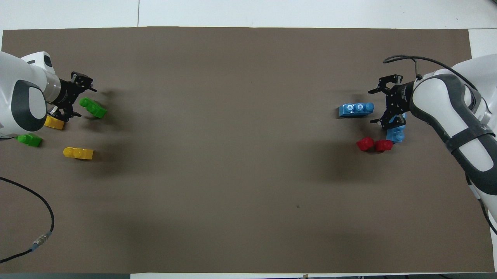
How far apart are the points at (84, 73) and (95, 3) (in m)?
0.250
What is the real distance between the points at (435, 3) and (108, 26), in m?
1.123
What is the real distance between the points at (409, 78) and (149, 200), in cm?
93.5
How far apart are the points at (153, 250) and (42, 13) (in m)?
0.890
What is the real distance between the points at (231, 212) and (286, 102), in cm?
39.8
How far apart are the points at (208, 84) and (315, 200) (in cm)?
51.0
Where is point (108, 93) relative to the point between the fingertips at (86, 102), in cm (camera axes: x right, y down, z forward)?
5.7, -3.2, 2.6
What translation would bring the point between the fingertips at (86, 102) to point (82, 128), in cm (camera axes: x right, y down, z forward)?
-2.0, 8.3, 1.0
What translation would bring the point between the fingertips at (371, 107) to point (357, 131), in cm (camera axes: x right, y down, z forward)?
-3.0, 7.5, 3.2
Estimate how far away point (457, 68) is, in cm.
56.8
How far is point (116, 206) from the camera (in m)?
0.830
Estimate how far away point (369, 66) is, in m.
0.886
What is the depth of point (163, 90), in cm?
87.9
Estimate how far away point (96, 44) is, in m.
0.891
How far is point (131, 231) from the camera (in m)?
0.815
